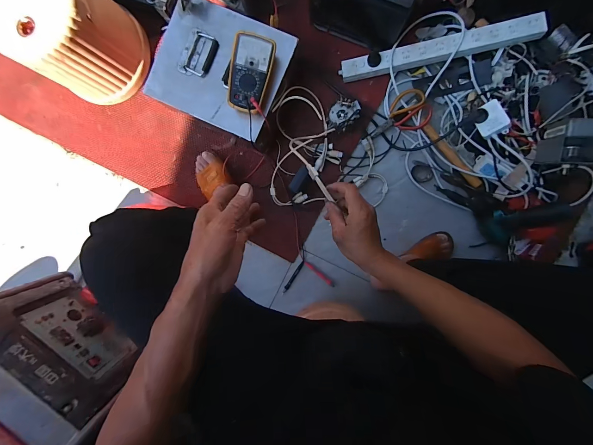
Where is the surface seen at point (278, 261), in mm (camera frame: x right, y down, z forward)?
(-56, 120, 869)

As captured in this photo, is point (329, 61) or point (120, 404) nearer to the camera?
point (120, 404)

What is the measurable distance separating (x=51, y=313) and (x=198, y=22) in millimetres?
815

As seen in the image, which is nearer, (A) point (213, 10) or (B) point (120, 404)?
(B) point (120, 404)

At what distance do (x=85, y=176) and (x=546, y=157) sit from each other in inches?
51.02

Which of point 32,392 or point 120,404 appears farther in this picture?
point 32,392

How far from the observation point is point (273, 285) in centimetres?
87.3

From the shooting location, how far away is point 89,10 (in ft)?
2.15

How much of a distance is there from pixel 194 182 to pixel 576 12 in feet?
3.60

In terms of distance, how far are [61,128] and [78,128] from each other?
58 millimetres

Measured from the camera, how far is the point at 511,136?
736 mm

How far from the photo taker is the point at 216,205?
37.5 cm

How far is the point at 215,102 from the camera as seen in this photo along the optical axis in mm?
686

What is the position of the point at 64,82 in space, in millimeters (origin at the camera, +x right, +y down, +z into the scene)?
(-607, -366, 736)

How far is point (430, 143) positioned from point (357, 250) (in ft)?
1.65

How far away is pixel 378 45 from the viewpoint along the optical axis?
768 millimetres

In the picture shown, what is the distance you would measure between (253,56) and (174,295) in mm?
547

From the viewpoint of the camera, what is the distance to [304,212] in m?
0.85

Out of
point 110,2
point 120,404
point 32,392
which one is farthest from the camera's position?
point 110,2

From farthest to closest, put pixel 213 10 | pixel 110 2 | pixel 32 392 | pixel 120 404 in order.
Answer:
pixel 110 2, pixel 213 10, pixel 32 392, pixel 120 404

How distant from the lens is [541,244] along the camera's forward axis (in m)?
0.78

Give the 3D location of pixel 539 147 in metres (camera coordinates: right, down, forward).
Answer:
(0.611, -0.189, 0.710)

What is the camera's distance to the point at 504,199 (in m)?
0.77
